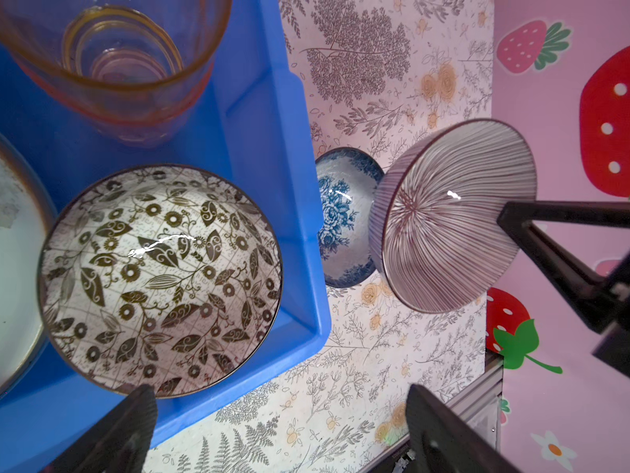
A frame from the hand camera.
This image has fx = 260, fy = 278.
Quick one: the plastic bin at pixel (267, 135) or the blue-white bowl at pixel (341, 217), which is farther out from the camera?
The blue-white bowl.
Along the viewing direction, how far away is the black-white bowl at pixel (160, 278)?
6.6 inches.
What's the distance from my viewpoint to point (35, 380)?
6.3 inches.
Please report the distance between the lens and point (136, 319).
6.1 inches.
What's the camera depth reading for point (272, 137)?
6.5 inches.
